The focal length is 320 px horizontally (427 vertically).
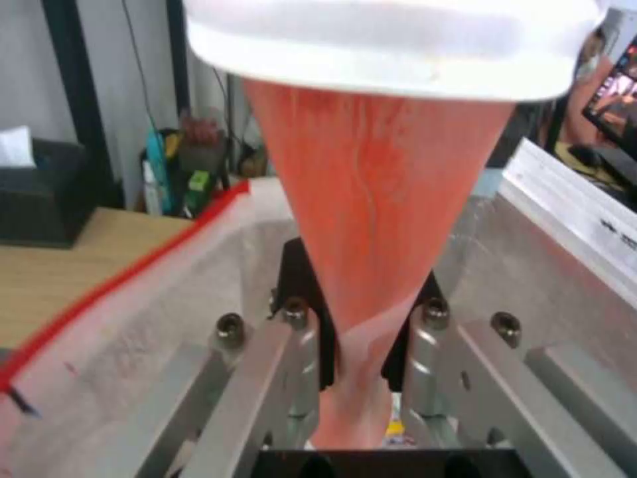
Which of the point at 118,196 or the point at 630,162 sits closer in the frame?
the point at 118,196

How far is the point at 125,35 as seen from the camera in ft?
2.728

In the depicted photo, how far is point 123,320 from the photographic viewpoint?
170 mm

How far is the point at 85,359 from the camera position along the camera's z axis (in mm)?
158

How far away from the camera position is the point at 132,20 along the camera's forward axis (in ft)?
2.810

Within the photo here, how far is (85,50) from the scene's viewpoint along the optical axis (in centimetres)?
64.7

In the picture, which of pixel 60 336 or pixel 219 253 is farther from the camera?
pixel 219 253

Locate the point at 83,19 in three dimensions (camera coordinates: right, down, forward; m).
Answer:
(-0.502, -0.351, 0.692)

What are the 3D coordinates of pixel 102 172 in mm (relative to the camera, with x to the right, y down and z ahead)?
(-450, -102, 676)

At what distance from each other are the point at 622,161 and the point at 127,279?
4.667 feet

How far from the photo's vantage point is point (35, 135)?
2.192ft

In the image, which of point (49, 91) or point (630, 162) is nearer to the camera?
point (49, 91)

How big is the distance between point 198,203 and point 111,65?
333 millimetres

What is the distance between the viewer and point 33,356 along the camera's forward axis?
0.459 ft

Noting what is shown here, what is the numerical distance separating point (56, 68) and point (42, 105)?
0.070 m

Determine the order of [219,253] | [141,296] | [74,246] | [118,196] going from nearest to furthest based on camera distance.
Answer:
1. [141,296]
2. [219,253]
3. [74,246]
4. [118,196]

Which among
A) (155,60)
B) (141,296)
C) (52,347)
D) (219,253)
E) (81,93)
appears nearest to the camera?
(52,347)

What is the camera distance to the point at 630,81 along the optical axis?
1033 mm

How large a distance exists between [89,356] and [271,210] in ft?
0.422

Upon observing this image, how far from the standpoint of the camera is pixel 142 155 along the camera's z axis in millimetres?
955

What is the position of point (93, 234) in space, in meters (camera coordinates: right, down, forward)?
(-0.410, -0.003, 0.590)

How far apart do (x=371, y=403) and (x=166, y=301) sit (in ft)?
0.435

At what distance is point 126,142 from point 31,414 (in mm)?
866
